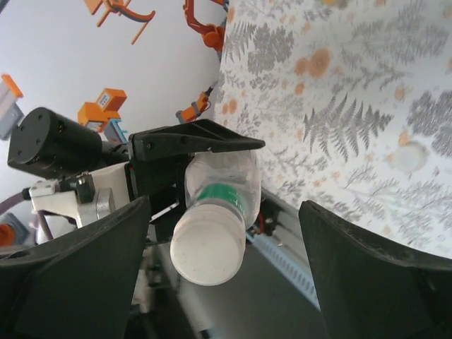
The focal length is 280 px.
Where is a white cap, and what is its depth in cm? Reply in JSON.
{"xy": [207, 243], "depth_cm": 14.2}
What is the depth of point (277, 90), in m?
0.56
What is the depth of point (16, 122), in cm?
64.2
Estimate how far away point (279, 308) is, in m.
0.55
